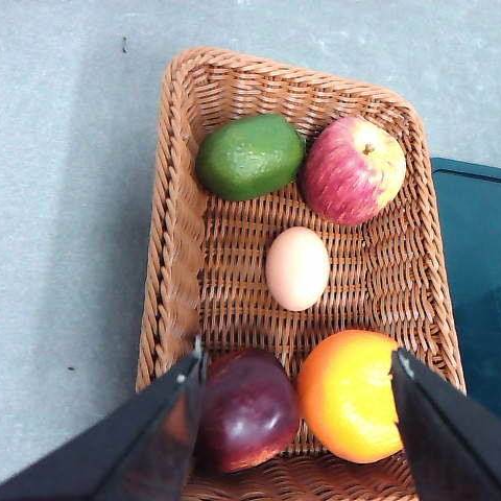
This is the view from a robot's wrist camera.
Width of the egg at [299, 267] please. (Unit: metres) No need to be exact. Just about 0.04m.
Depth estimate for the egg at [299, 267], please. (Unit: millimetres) Depth: 312mm.
